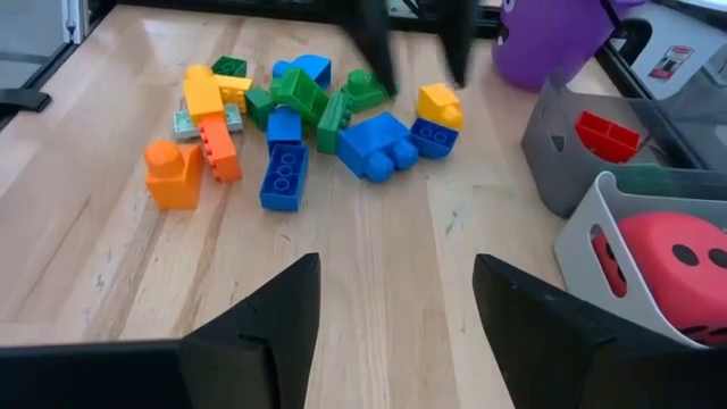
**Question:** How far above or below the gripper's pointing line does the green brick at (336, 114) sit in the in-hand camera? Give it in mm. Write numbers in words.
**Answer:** fourteen millimetres up

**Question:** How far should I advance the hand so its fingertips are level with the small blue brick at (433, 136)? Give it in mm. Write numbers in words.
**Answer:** two hundred eighty-two millimetres

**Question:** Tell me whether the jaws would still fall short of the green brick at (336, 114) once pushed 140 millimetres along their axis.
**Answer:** yes

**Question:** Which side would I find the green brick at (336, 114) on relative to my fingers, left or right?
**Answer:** left

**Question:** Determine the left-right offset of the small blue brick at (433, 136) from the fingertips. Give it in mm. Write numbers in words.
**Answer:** fifty-eight millimetres to the right

